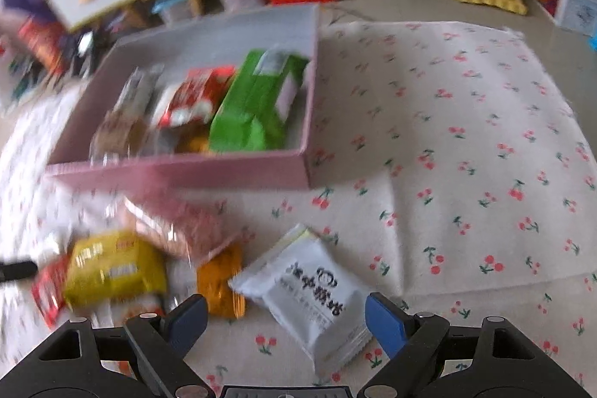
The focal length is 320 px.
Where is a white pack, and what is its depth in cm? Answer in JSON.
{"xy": [311, 291], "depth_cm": 18.1}
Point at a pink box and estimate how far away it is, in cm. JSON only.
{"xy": [183, 177], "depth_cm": 22.5}
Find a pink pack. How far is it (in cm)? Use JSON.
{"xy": [183, 226], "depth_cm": 19.2}
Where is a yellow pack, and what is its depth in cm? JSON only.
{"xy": [113, 269], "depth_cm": 19.4}
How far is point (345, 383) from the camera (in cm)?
16.8
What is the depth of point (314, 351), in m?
0.166
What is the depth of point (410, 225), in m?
0.199
